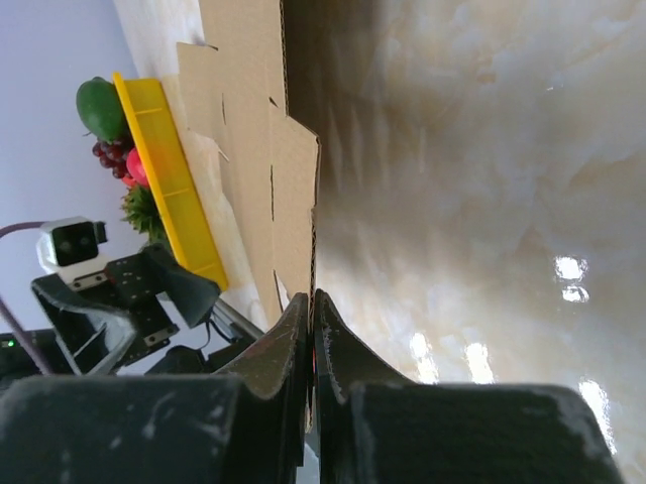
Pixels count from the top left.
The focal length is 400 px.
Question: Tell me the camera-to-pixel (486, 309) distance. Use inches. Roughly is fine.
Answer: 6 in.

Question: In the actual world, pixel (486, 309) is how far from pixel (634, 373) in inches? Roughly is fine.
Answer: 2 in.

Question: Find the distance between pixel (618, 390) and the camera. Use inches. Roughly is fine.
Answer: 5 in.

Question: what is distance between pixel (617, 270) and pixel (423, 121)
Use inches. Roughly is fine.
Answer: 3 in.

